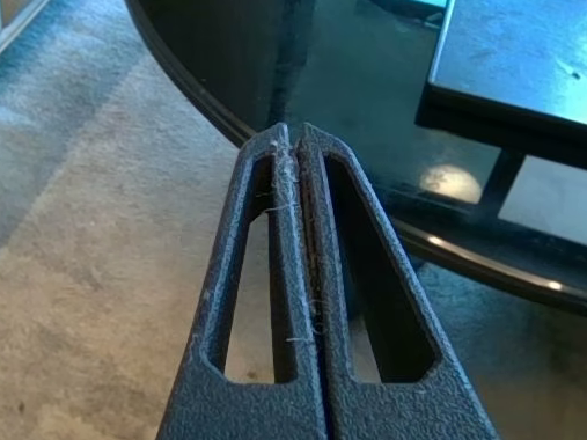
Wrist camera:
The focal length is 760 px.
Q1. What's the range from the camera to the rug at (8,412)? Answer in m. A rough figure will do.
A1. 0.82

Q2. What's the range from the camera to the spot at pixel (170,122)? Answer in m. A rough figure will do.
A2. 1.18

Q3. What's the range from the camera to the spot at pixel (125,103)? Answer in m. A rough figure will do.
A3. 1.19

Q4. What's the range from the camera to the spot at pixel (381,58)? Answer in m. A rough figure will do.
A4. 0.61

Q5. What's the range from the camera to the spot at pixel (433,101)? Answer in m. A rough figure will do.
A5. 0.58

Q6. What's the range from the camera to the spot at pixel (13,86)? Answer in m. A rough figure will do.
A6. 1.20

